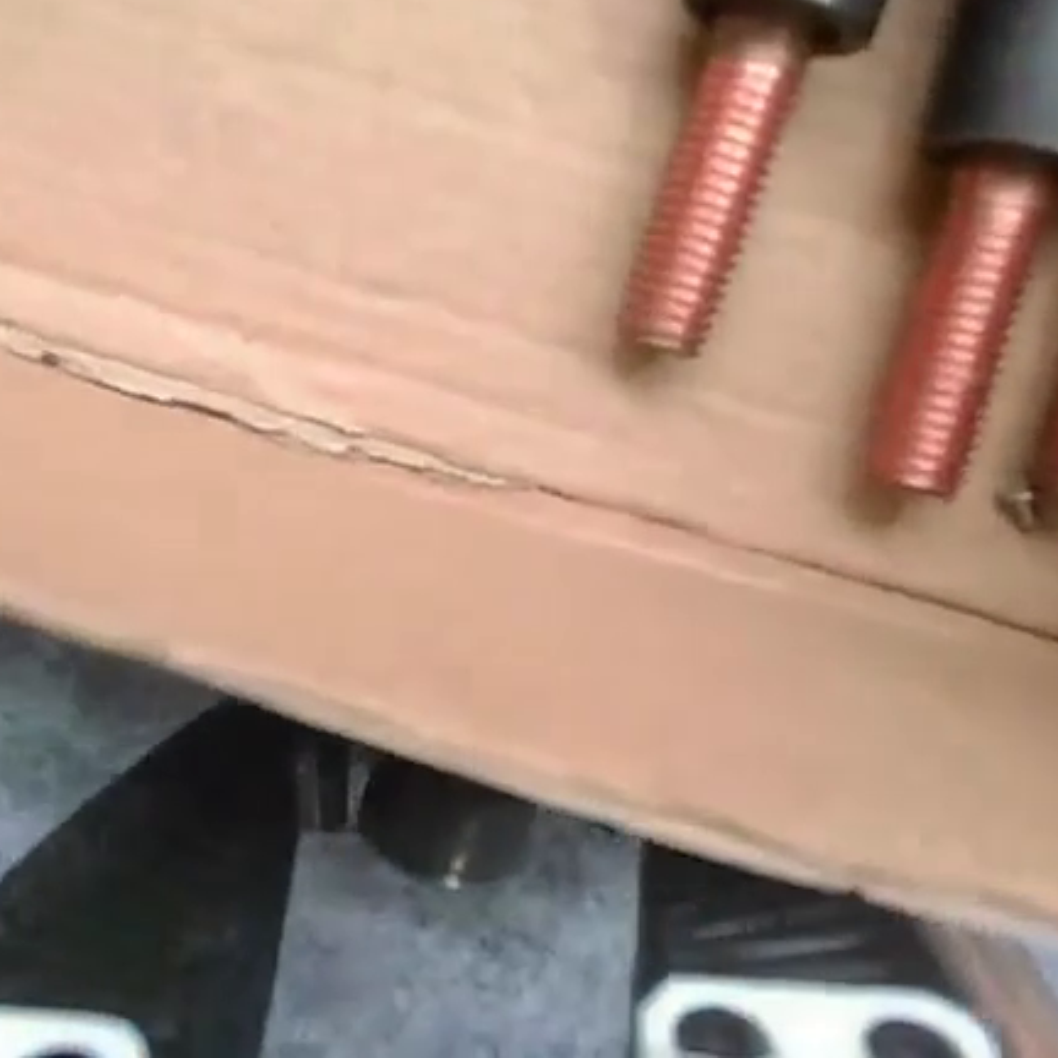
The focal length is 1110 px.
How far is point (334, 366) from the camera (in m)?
0.114
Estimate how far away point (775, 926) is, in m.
0.085
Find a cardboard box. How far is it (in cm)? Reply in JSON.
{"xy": [165, 236], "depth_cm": 11.3}
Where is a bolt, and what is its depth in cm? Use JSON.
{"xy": [753, 77], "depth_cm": 10.0}
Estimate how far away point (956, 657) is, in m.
0.104
